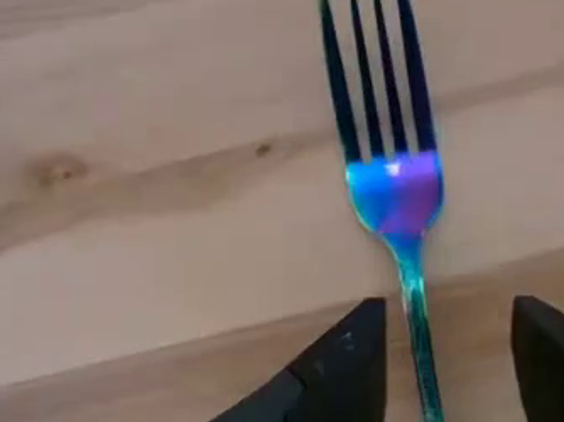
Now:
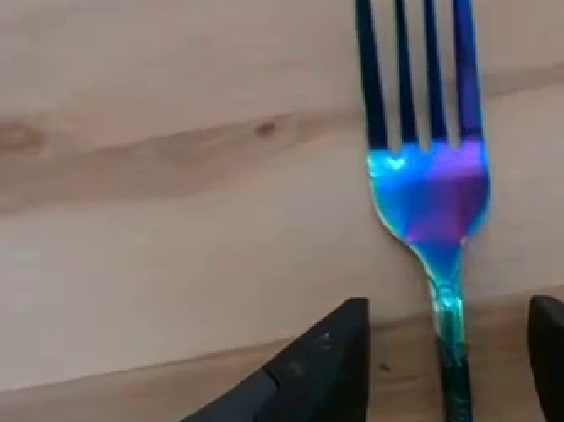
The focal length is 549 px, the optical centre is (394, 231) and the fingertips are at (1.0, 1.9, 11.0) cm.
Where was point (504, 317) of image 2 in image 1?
[457, 292]
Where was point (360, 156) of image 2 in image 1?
[340, 167]
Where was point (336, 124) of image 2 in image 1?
[319, 142]
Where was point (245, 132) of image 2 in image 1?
[248, 153]
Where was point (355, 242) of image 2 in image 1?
[338, 237]
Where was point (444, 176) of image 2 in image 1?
[407, 180]
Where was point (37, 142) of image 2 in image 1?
[82, 170]
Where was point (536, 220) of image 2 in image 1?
[483, 210]
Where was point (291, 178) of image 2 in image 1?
[286, 187]
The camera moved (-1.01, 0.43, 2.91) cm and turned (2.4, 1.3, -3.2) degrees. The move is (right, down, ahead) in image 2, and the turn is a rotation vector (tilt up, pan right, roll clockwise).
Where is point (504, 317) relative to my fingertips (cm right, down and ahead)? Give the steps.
Same point in image 1: (457, 292)
Lens distortion: small
Without the rotation = (457, 292) rotated by (-2.4, -1.3, 3.2) degrees = (441, 318)
Parallax in x = 441 − 504 = -63 px
Pixels from centre = 441 − 394 = 47 px
Depth = (focal length × move right − pixels from centre × move ahead) / parallax = (549 × (-1.01) − 47 × 2.91) / (-63) = (-554.49 − 136.77) / (-63) = -691.26 / (-63) = 11.0 cm
Right of the camera = (x − centre x) × depth / focal length = (504 − 394) × 11.0 / 549 = 2.2 cm
Down from the camera = (y − centre y) × depth / focal length = (317 − 231) × 11.0 / 549 = 1.7 cm
From the fingertips = (right, down, depth) − fingertips = (2.2, 1.7, 11.0) − (1.0, 1.9, 11.0) = (1.2, -0.2, 0.0) cm
If I closed now, would that point be between the fingertips? yes
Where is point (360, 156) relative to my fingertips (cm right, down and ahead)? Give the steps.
Same point in image 1: (340, 167)
Lens distortion: small
Without the rotation = (340, 167) rotated by (-2.4, -1.3, 3.2) degrees = (331, 187)
Parallax in y = 187 − 156 = 31 px
Pixels from centre = 187 − 231 = -44 px
Depth = (focal length × move down − pixels from centre × move ahead) / parallax = (549 × 0.43 − (-44) × 2.91) / 31 = (236.07 − (-128.04)) / 31 = 364.11 / 31 = 11.7 cm
Right of the camera = (x − centre x) × depth / focal length = (360 − 394) × 11.7 / 549 = -0.7 cm
Down from the camera = (y − centre y) × depth / focal length = (156 − 231) × 11.7 / 549 = -1.6 cm
From the fingertips = (right, down, depth) − fingertips = (-0.7, -1.6, 11.7) − (1.0, 1.9, 11.0) = (-1.7, -3.5, 0.7) cm
If I closed now, would that point be between the fingertips? no
